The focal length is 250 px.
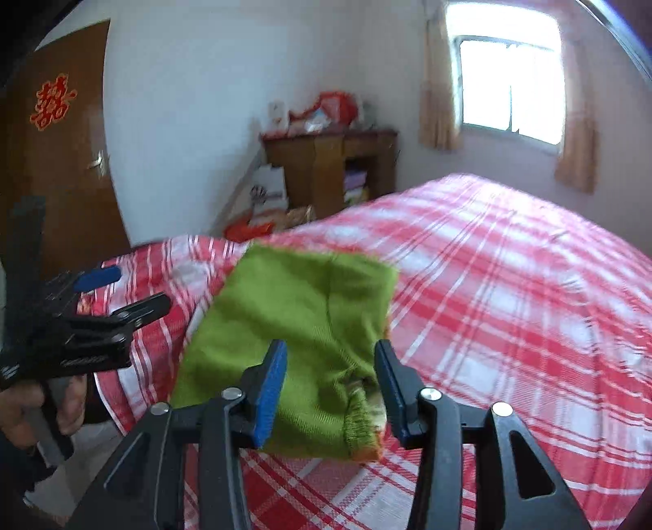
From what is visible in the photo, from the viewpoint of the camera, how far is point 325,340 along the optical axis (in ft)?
0.742

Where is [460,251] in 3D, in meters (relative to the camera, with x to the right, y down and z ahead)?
(0.256, -0.056, 0.436)

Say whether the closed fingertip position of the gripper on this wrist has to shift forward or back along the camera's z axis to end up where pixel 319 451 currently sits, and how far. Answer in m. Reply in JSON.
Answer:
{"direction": "forward", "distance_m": 0.025}

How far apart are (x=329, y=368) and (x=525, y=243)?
0.583 metres

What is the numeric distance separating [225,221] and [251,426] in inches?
78.58

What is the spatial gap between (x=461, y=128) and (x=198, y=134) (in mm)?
2116

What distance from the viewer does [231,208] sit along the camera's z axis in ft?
5.995

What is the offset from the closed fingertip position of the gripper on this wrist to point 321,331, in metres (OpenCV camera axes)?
(-0.008, 0.012, 0.107)

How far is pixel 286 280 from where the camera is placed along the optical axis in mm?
315

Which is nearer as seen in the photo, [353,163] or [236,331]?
[236,331]

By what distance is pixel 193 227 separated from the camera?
5.411ft

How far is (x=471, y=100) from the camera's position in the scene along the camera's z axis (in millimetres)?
1501

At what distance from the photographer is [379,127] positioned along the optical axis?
1.990m

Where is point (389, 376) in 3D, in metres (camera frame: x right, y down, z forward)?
(0.023, 0.035, 0.086)

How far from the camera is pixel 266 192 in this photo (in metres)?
1.838

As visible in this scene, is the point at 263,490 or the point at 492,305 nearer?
the point at 263,490

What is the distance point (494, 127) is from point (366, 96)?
1.335m

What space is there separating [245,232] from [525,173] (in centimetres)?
228.0

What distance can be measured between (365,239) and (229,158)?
1.664 m

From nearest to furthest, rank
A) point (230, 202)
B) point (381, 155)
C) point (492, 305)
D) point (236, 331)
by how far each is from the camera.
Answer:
point (236, 331) → point (492, 305) → point (230, 202) → point (381, 155)

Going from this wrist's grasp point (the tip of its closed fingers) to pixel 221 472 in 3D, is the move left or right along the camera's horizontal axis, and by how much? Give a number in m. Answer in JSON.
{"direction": "left", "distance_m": 0.030}

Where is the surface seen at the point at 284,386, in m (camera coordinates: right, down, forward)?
(-0.036, 0.086, 0.188)

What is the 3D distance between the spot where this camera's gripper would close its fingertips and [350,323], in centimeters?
11.0

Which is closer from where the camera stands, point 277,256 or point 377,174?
point 277,256

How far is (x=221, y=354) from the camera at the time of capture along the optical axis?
0.706 ft

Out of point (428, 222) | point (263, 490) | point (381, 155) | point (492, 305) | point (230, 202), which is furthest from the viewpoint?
point (381, 155)

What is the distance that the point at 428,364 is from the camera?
0.240 m
